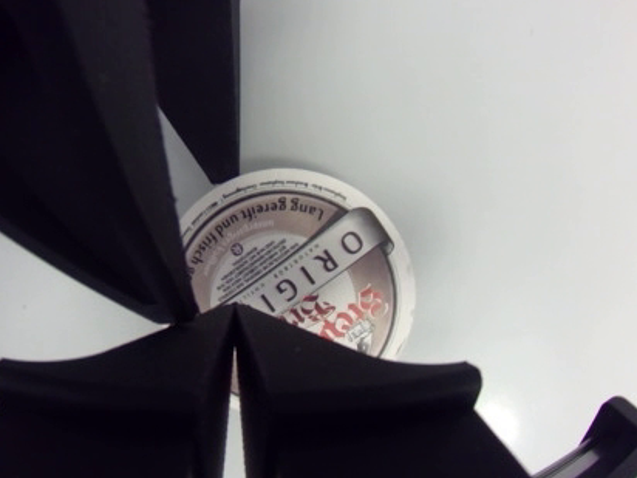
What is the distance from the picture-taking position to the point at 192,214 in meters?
0.125

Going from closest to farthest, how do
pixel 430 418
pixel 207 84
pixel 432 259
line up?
pixel 430 418 → pixel 207 84 → pixel 432 259

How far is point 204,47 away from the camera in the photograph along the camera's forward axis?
10.3cm

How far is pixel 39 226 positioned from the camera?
4.3 centimetres

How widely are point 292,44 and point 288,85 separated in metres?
0.025

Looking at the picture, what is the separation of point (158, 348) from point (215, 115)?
0.082 meters

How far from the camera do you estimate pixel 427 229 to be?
0.138 meters

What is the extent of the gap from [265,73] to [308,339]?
0.125m

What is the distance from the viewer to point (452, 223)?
0.451 ft

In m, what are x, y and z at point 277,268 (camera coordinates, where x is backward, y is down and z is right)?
(-0.127, 0.011, -0.015)

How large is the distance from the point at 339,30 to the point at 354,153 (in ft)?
0.217

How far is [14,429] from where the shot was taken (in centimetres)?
3.5

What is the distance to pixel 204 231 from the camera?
0.127 meters

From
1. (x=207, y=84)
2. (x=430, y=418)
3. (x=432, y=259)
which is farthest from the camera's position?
(x=432, y=259)

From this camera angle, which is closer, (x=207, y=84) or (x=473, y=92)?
(x=207, y=84)

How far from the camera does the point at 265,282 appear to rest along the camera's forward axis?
0.420 ft

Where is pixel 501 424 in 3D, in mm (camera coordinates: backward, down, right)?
(-126, 81, 86)

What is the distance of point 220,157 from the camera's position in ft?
0.404

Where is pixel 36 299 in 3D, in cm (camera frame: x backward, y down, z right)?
(-15.4, 3.9, -16.0)

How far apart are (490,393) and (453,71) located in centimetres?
14.1

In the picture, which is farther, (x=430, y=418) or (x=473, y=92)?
(x=473, y=92)
